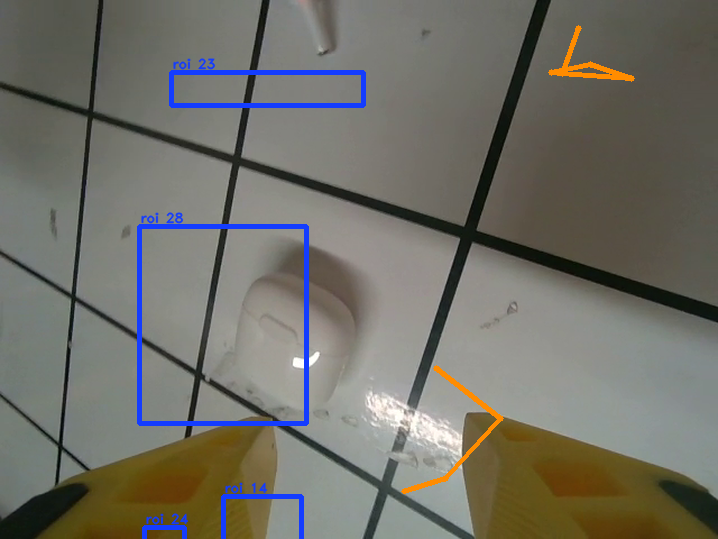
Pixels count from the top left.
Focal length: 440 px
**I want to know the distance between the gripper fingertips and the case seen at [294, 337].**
65 mm

